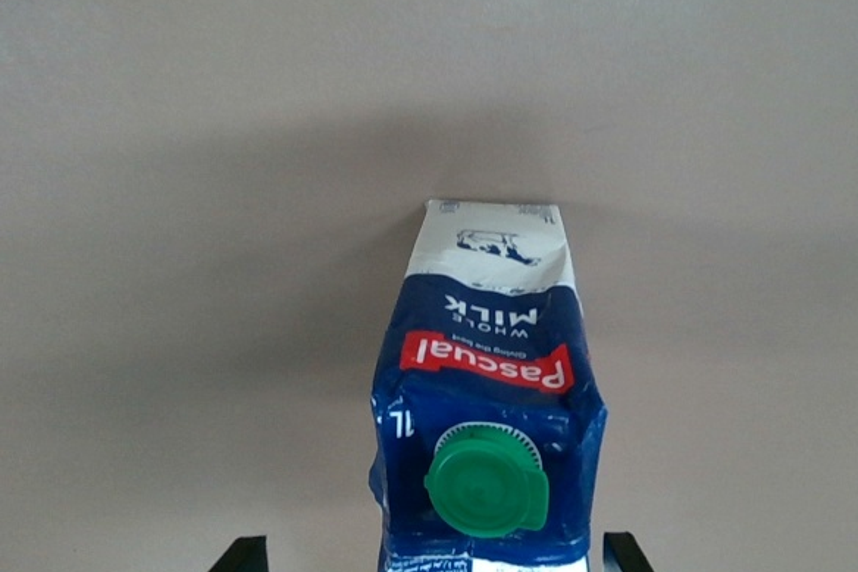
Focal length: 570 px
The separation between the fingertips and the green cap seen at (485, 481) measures 0.025 meters.
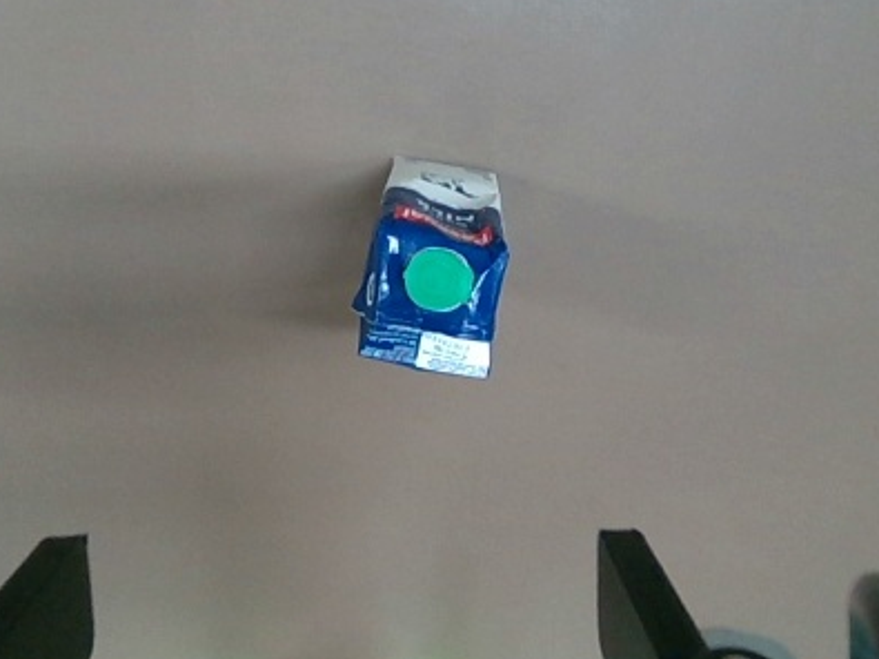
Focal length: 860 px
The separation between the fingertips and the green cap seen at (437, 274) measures 0.277 meters.
